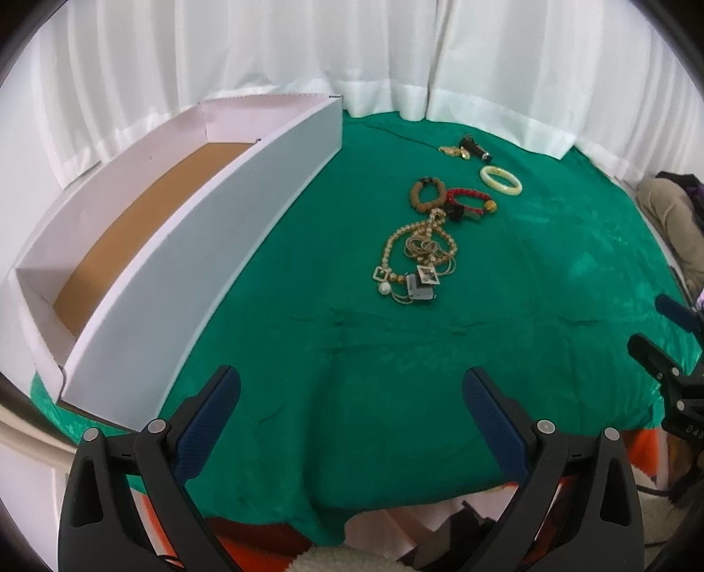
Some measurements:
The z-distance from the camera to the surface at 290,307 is 22.6 cm.
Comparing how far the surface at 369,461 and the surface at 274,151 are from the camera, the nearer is the surface at 369,461.
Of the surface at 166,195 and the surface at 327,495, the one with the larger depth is the surface at 166,195.
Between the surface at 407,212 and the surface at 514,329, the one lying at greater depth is the surface at 407,212.
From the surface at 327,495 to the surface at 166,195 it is 43.4 cm.
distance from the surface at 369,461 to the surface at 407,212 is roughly 26.4 cm
